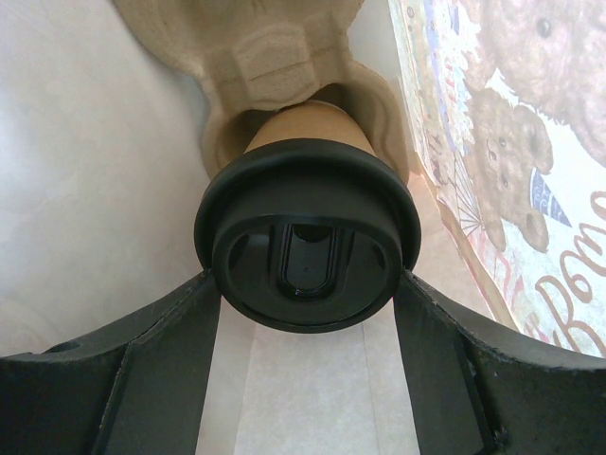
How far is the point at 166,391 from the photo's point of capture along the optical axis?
0.305 ft

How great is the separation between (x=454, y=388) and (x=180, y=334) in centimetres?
7.2

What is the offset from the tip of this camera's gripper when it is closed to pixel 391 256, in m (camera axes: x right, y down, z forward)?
(0.030, -0.010, -0.016)

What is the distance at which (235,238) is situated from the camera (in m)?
0.127

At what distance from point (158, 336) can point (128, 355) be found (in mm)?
14

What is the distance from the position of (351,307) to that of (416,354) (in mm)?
36

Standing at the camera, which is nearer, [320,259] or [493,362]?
[493,362]

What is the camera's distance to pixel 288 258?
14.0 cm

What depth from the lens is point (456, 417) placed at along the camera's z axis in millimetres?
86

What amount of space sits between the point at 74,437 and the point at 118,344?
1.9 centimetres

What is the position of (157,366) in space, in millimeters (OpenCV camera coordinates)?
(-36, 31, 87)

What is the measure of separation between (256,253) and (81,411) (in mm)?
83

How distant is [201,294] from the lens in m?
0.121

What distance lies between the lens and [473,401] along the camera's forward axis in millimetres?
77

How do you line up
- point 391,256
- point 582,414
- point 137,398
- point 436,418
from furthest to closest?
point 391,256 > point 436,418 > point 137,398 > point 582,414

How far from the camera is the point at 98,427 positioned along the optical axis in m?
0.065

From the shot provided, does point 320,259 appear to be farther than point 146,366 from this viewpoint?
Yes

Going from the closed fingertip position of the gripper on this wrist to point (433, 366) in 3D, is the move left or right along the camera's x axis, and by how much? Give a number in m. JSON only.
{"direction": "right", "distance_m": 0.035}

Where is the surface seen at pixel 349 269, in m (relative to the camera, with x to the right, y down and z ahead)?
(0.015, 0.014, 0.141)

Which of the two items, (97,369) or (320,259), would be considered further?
(320,259)

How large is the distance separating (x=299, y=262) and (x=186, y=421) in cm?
6.4

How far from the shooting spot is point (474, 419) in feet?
0.253

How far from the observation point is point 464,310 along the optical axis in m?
0.104

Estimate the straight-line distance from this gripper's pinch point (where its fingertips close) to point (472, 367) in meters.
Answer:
0.080

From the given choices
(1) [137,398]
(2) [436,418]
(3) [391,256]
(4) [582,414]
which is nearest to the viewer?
(4) [582,414]

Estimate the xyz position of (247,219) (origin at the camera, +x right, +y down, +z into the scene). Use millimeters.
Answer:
(-20, -5, 121)
